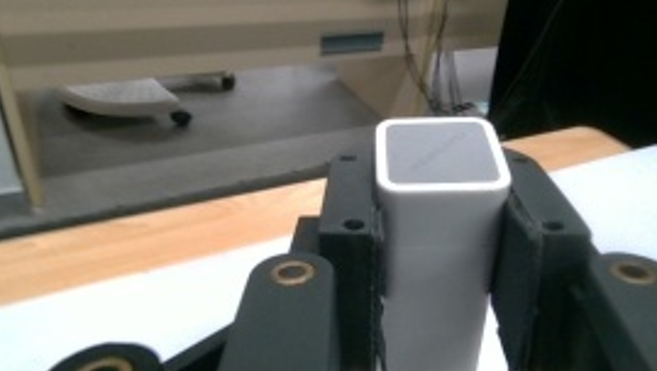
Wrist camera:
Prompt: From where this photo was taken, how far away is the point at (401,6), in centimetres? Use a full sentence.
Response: The camera is separated from the point at (401,6) by 156.3 cm.

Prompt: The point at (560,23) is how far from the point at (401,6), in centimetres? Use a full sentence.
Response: In the real scene, the point at (401,6) and the point at (560,23) are separated by 46.2 cm, point to point.

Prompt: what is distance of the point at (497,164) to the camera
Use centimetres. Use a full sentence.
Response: The point at (497,164) appears at a camera distance of 9.1 cm.

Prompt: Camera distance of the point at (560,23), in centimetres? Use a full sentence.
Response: The point at (560,23) lies at roughly 140.0 cm from the camera.

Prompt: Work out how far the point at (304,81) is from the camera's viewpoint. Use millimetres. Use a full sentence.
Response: Seen from the camera, the point at (304,81) lies at a depth of 2204 mm.

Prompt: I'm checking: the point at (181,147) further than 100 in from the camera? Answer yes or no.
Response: no

